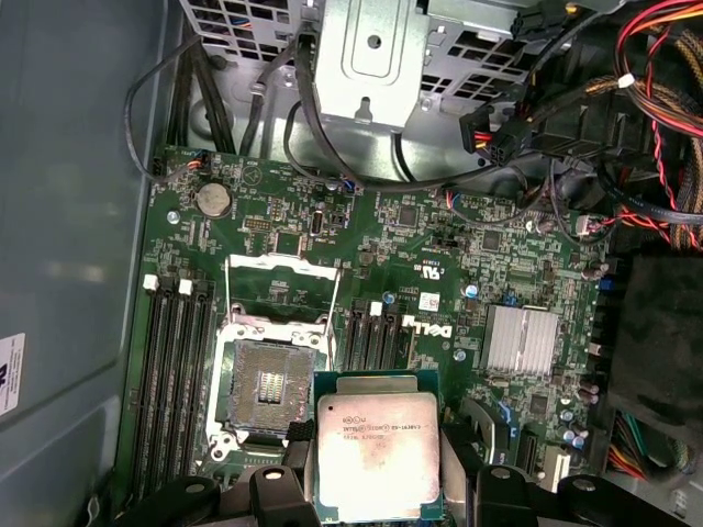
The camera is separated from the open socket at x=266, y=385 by 27.7 centimetres.
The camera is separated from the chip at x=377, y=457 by 14.5 centimetres.
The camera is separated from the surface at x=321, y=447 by 14.5 centimetres.
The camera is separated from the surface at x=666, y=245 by 25.3 centimetres.
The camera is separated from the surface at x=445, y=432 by 14.0 centimetres.
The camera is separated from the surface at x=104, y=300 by 23.4 centimetres.
